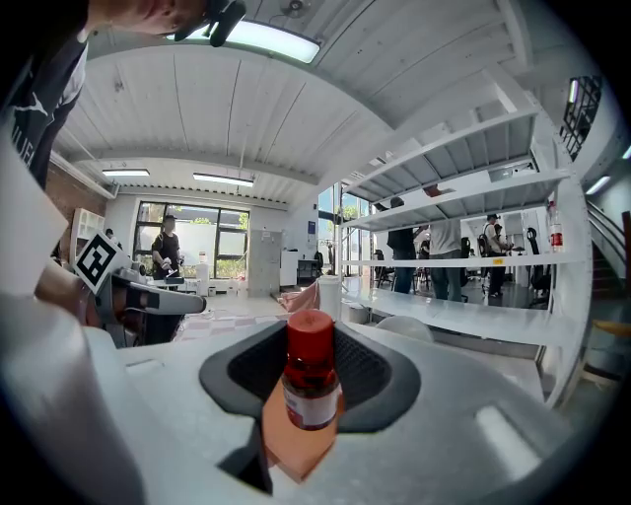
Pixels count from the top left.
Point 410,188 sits 1.48 metres from the camera.
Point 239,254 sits 4.33 metres from the camera.
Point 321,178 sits 3.07 metres from the camera.
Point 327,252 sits 5.57 metres from the camera.
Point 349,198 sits 6.61 metres from the camera.
